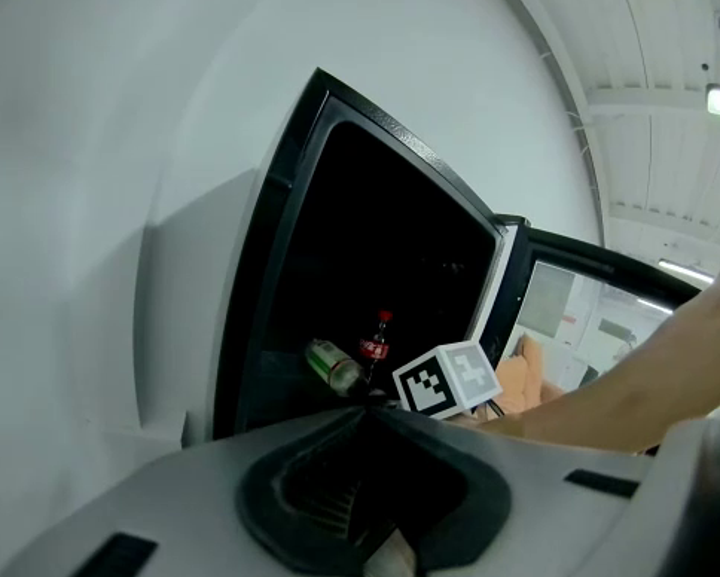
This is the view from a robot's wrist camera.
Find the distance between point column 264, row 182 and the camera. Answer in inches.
6.2 in
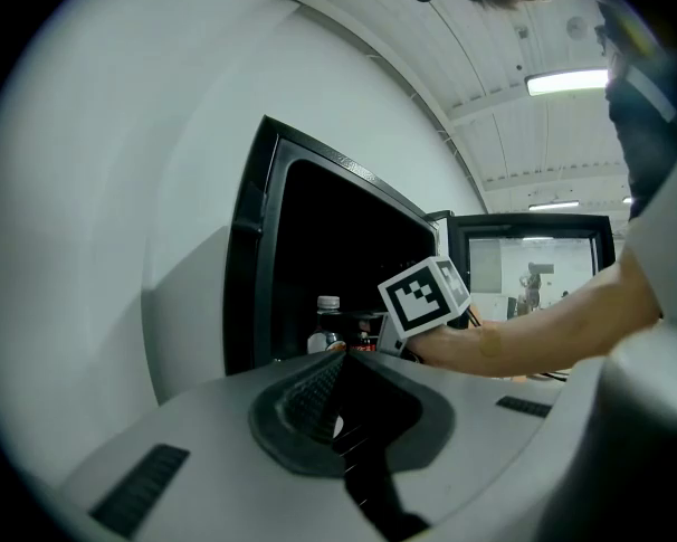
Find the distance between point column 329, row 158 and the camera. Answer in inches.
6.3 in
